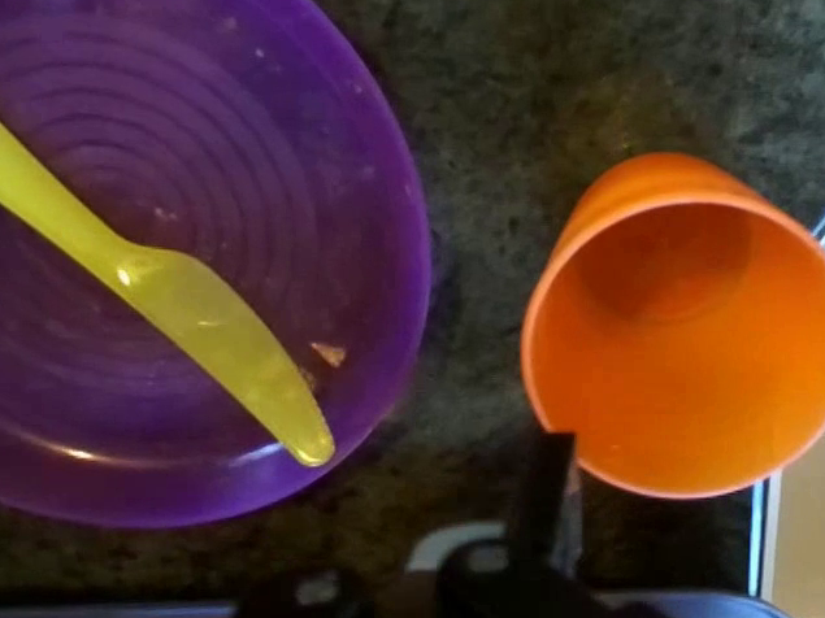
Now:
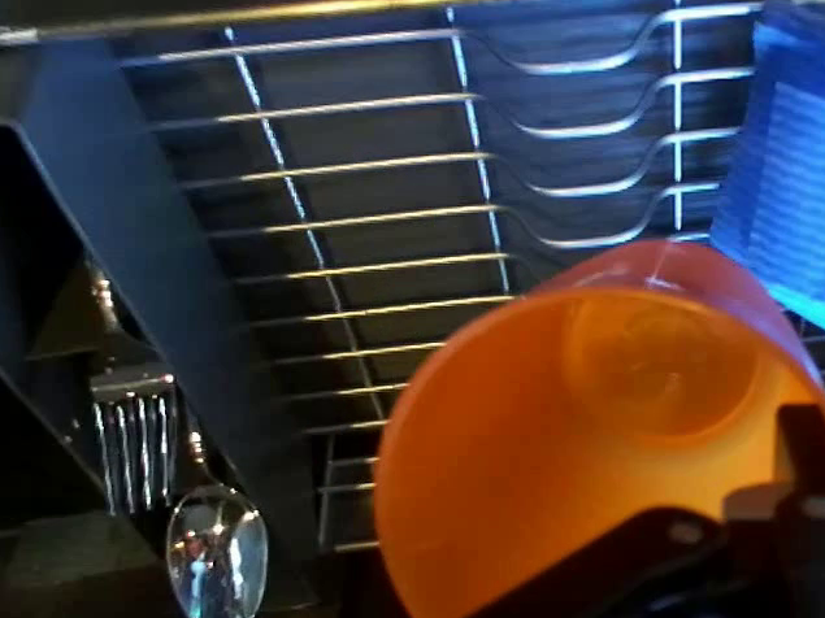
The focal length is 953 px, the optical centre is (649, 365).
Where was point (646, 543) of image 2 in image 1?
on the gripper
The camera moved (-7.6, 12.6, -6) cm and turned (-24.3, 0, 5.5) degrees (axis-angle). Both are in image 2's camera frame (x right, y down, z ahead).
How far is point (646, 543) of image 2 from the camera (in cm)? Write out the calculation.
In image 1: it moves with the camera, so can't triangulate
Depth ≈ 11.7 cm
